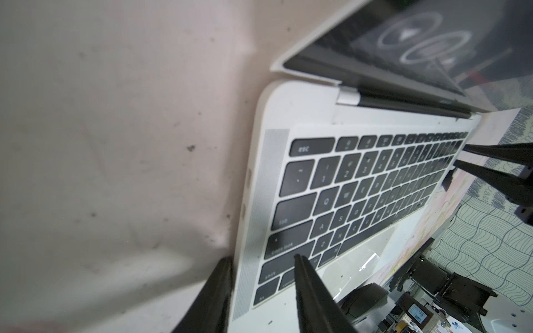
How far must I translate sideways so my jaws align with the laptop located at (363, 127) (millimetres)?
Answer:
I'd say 48 mm to the right.
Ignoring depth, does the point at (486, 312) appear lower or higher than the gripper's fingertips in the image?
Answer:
The point at (486, 312) is lower in the image.
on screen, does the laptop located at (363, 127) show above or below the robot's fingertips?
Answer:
In the image, the laptop located at (363, 127) is above the robot's fingertips.
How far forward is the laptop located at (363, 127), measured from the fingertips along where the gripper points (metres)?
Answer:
About 0.024 m along the axis.
